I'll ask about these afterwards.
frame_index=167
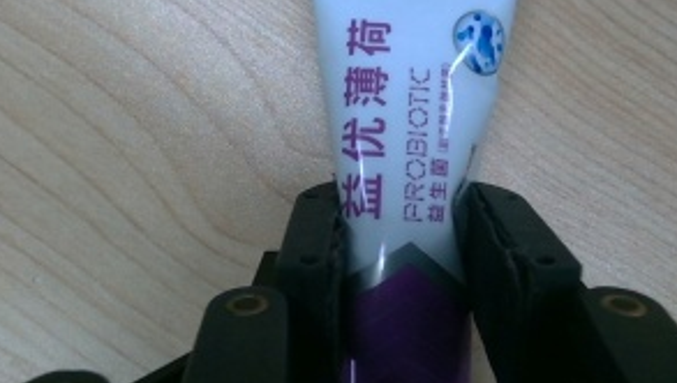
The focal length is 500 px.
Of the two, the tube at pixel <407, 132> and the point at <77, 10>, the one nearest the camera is the tube at pixel <407, 132>.
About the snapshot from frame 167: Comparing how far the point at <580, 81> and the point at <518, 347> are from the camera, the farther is the point at <580, 81>.
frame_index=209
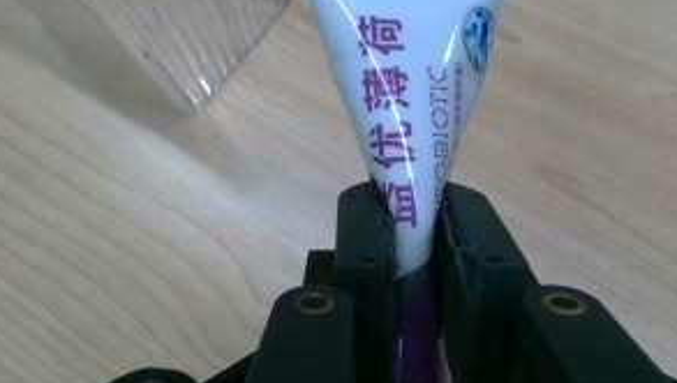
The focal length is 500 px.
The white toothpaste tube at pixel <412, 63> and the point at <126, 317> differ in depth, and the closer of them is the white toothpaste tube at pixel <412, 63>.
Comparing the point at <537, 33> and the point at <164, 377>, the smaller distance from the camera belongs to the point at <164, 377>.
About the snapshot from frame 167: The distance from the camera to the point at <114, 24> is 11.6 cm.
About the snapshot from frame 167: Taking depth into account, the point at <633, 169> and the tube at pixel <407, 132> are 6.2 cm apart.
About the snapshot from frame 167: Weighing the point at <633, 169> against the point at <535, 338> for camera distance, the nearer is the point at <535, 338>.
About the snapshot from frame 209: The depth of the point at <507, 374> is 7.7 cm.
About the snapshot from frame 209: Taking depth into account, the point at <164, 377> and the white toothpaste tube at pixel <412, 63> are 6.0 cm apart.
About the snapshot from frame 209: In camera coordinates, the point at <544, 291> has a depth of 7.2 cm.
